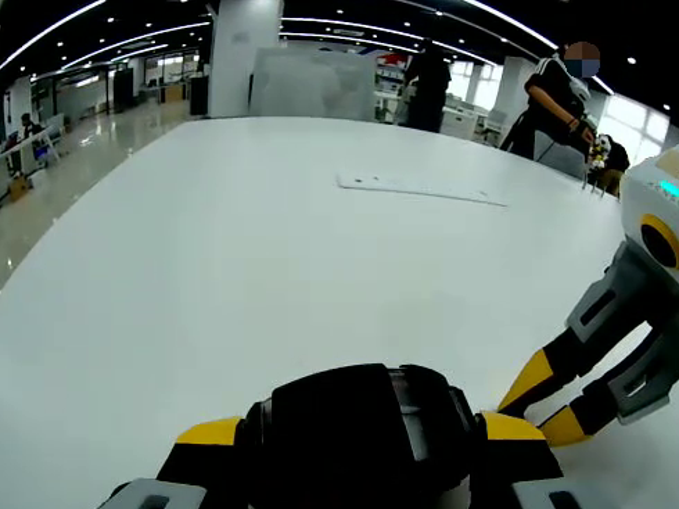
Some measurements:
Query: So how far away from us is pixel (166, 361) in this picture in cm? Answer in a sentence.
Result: I'd say 16.3cm.
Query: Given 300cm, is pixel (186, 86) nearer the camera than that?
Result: No.
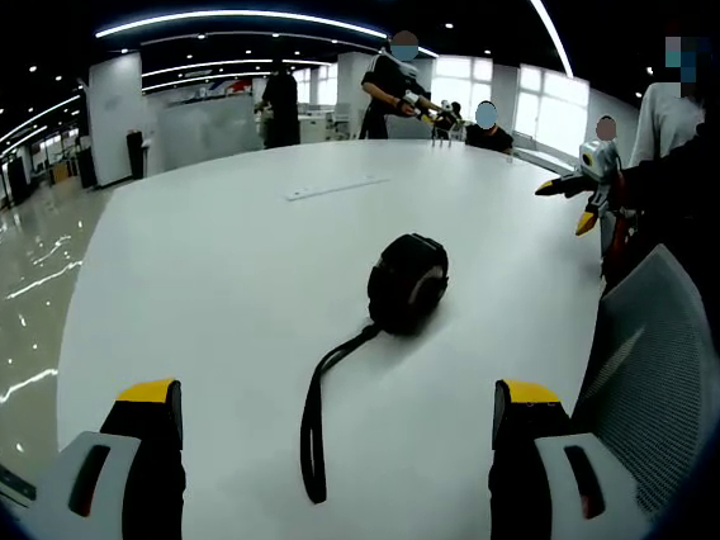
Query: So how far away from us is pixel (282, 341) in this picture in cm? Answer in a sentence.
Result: I'd say 24.7cm.
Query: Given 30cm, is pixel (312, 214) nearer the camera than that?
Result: No.
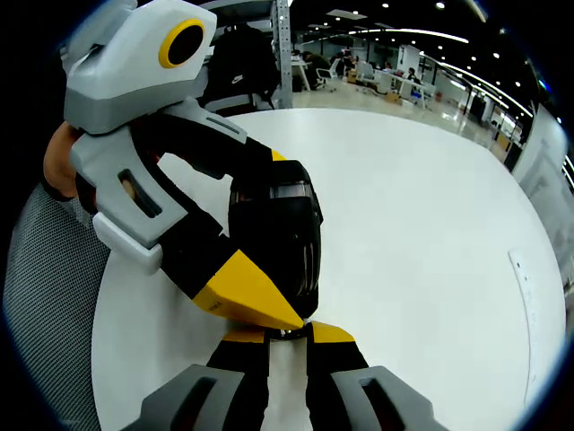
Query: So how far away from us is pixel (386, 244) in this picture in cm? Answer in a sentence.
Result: I'd say 16.6cm.
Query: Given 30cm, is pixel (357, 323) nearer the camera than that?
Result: Yes.
